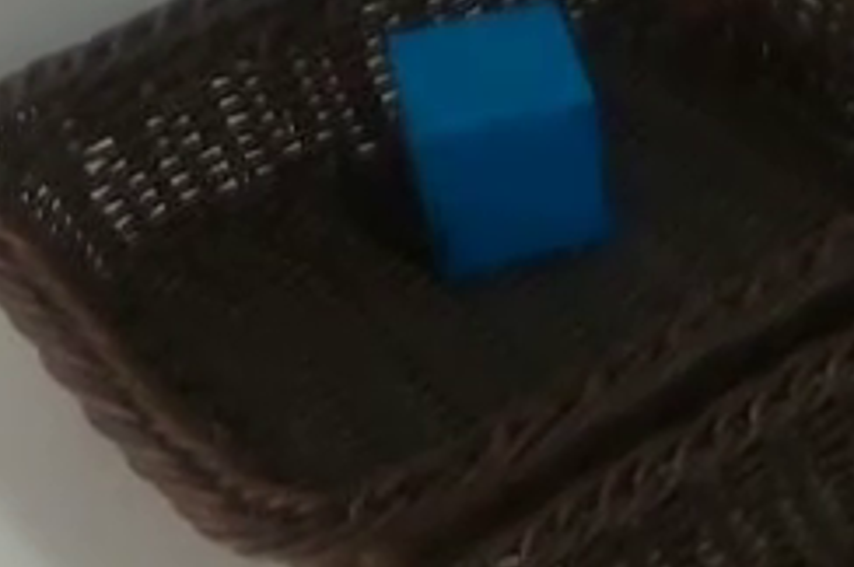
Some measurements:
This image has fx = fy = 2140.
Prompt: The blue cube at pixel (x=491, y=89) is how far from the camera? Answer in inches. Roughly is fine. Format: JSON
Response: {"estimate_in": 23}

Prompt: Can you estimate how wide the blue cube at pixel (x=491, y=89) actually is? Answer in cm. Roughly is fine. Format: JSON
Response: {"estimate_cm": 5}

